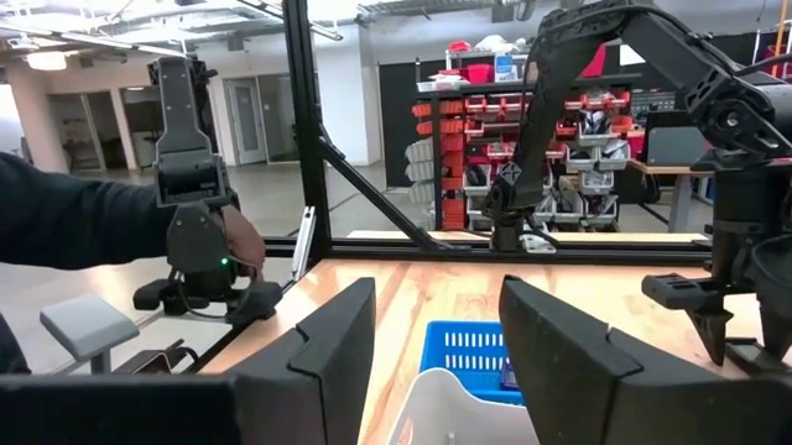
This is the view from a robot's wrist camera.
Prompt: Across and up/down, how far is the blue basket @ (463, 344) from where the TCP is pointing?
Response: Right by 57 mm, down by 206 mm

Prompt: Tell me how much farther the gripper must advance to line up with the blue basket @ (463, 344).
Response: 248 mm

